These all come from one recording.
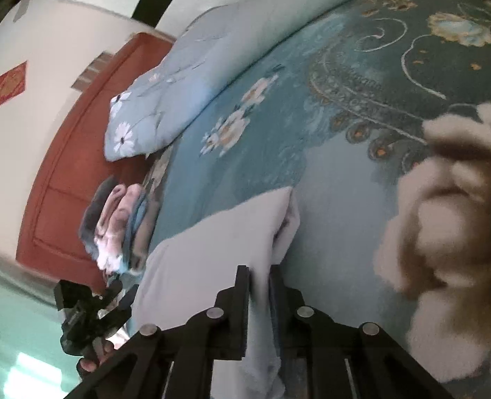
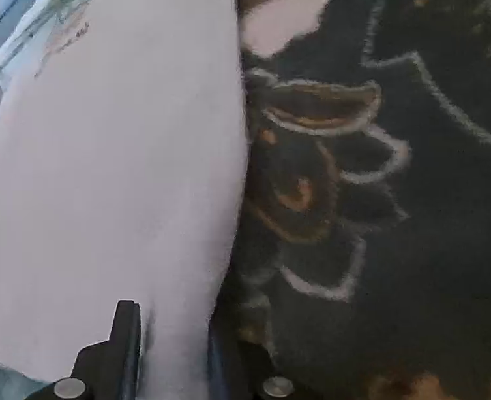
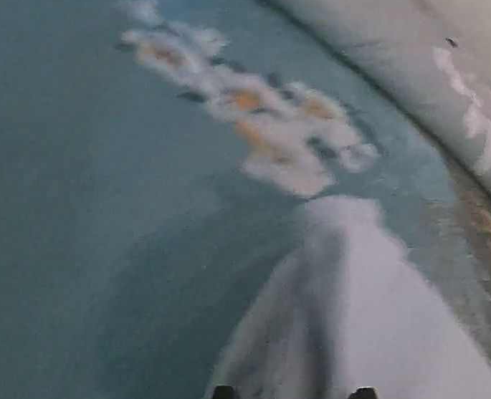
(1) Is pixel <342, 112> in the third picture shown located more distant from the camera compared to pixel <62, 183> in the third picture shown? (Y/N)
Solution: Y
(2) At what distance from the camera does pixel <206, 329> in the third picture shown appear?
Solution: 18.0 cm
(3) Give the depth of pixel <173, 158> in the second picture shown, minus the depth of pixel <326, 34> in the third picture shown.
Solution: -28.4 cm
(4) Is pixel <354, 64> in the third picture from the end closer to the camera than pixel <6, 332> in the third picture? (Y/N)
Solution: N
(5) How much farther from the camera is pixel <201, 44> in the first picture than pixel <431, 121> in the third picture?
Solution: 32.1 cm
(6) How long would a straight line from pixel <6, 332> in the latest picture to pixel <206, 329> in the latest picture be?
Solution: 8.4 cm
